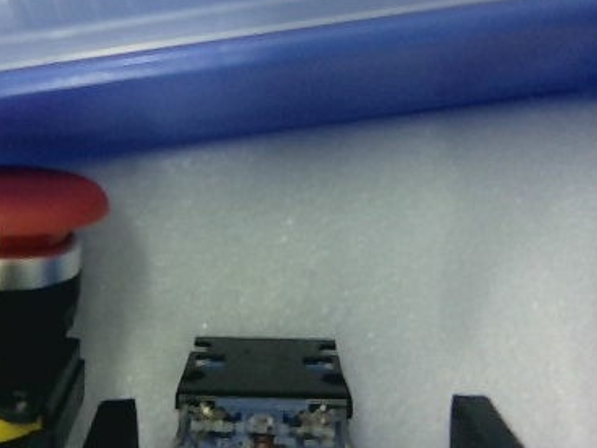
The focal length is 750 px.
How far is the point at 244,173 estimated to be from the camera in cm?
17.2

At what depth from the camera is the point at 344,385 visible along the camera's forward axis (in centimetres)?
15.7

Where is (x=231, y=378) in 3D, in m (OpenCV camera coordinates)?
(-0.014, 0.031, 0.157)

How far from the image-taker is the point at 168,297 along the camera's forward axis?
0.17 meters

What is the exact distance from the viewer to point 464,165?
176 mm

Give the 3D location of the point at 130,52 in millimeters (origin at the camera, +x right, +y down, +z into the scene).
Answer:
(-29, -29, 126)

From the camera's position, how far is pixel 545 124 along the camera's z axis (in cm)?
17.6

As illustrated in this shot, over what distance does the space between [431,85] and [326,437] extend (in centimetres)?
7.4

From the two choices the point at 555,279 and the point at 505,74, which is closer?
the point at 505,74

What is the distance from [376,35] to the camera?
0.13 meters

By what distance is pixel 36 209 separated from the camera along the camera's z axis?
13.9 cm

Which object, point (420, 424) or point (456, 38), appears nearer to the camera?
point (456, 38)

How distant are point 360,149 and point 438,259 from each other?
0.104ft

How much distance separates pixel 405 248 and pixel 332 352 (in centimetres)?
2.9

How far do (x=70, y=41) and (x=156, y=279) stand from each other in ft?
0.22

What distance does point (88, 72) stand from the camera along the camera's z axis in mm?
126

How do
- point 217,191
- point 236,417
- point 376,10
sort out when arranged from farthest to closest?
point 217,191, point 236,417, point 376,10

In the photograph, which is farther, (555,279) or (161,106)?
(555,279)

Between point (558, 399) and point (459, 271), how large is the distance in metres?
0.04

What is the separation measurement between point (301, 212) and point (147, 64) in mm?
60

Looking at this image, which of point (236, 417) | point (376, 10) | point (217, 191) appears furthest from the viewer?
point (217, 191)

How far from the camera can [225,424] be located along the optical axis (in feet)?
0.49

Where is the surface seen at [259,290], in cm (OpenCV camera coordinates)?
(-0.9, 1.5, 17.7)
